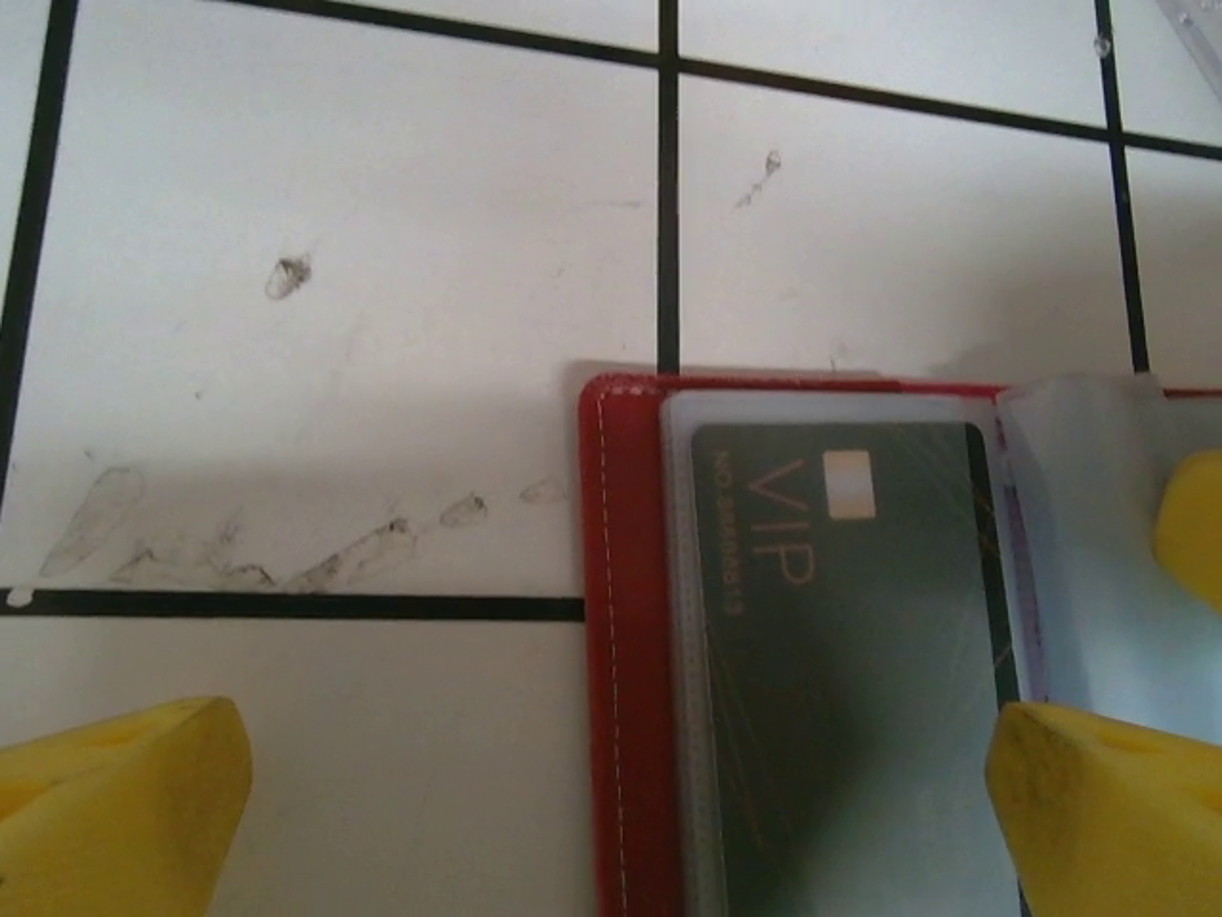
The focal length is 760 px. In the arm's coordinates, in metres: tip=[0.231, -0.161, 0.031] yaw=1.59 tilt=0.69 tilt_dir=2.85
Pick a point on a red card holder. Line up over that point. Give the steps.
Red card holder: pixel (638, 864)
Going straight down, the gripper lands at: (580, 712)
Offset right in the image ≈ 0.009 m
Offset up in the image ≈ -0.022 m
Image right, in the arm's axes = (cos(yaw), sin(yaw)) = (cos(1.59), sin(1.59)) = (-0.019, 1.000)
Image up, in the arm's axes = (-sin(yaw), cos(yaw)) = (-1.000, -0.019)
Move = offset right × image right + offset up × image up = 0.009 × (-0.019, 1.000) + (-0.022) × (-1.000, -0.019) = (0.022, 0.009) m
Target = tip + move = (0.231, -0.161) + (0.022, 0.009) = (0.253, -0.152) m
Length of the move = √(0.022² + 0.009²) = 0.024 m
Lined up before the move (within 0.02 m)? 0.024 ≥ 0.02, so no
